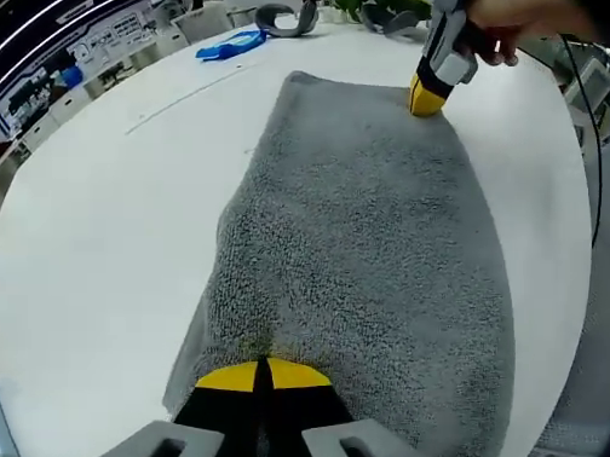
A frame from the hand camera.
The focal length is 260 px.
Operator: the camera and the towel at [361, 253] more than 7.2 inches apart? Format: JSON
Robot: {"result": false}
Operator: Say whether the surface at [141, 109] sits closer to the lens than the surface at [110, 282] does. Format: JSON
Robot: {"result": false}
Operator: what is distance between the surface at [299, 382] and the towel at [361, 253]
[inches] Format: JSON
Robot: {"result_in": 2.9}
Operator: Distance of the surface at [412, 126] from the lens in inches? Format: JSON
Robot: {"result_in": 8.0}
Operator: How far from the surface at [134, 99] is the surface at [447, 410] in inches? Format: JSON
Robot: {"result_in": 26.1}
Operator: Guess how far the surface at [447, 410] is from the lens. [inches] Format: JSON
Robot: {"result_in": 3.1}
